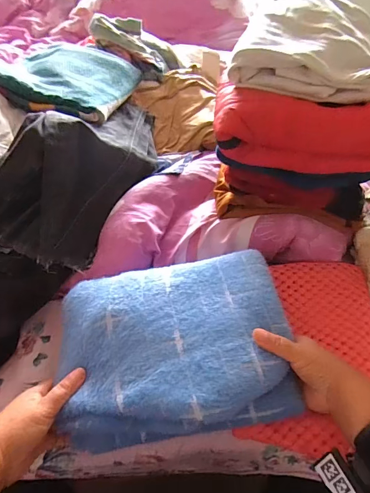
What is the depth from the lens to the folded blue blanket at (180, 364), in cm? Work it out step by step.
Opposite edges: (56, 373), (290, 329)
Real size across the line of sight ≈ 27.9 cm
Size in the image = √((290 - 56)² + (373 - 329)²) = 238 px
Focal length ≈ 370 px
Depth = focal length × real size / size in the image = 370 × 27.9 / 238 = 43.4 cm
